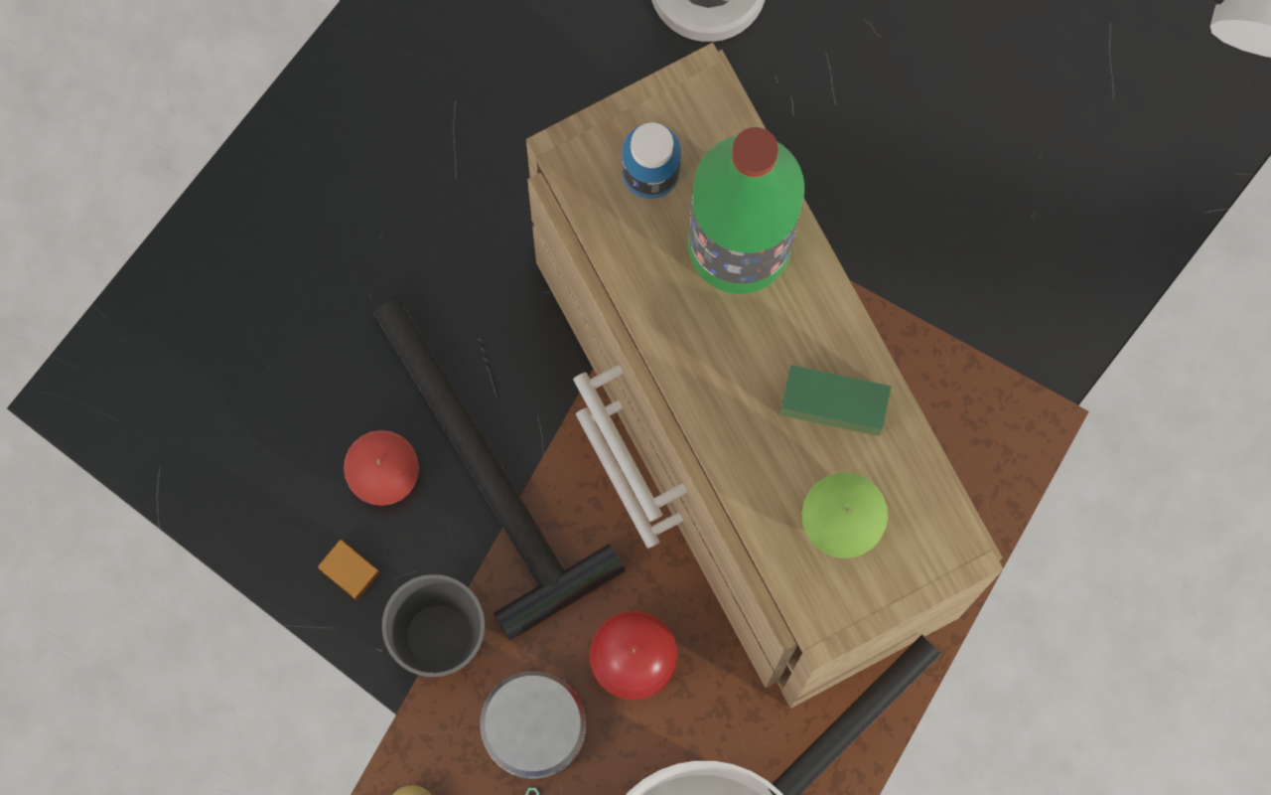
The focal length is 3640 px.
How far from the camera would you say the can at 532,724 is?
2.93m.

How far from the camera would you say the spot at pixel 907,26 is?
3.06m.

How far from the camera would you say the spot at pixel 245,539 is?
2.99m.

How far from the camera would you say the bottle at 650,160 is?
2.60m.

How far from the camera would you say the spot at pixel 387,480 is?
2.95m.

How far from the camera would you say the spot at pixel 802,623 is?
2.63m.

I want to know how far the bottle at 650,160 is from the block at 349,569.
0.54m.

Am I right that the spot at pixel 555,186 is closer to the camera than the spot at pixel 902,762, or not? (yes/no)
Yes.

